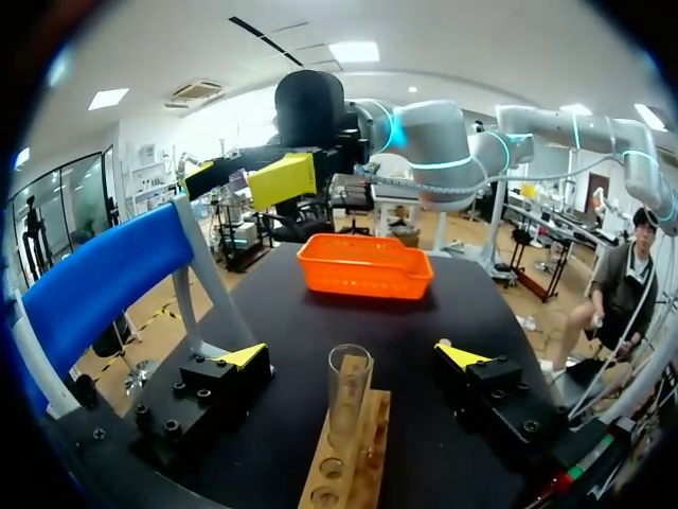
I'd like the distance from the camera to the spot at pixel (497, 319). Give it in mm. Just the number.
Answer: 418
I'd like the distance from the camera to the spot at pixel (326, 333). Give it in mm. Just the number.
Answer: 398
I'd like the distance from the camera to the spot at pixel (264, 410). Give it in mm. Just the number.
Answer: 248
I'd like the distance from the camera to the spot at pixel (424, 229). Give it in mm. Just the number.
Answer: 3351
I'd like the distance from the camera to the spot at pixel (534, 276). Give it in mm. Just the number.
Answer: 2119
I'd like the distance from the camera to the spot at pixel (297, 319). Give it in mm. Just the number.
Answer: 428
